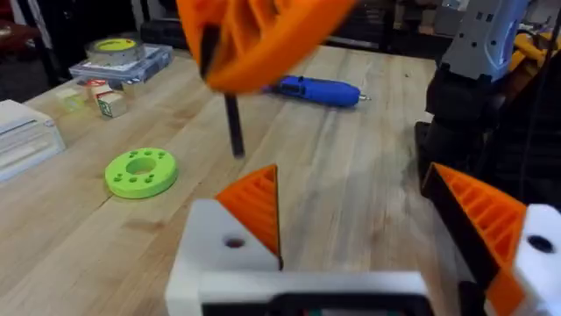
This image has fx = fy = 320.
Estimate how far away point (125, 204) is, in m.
0.390
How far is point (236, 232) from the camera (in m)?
0.127
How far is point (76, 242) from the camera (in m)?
0.343
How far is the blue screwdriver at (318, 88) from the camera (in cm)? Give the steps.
Actual span: about 4.4 cm
Edges: (316, 102), (320, 79)
Span in the image = sqrt((320 - 316)^2 + (102 - 79)^2) = 23 px
Depth = focal length * actual span / span in the image = 320 * 4.4 / 23 = 61.2 cm
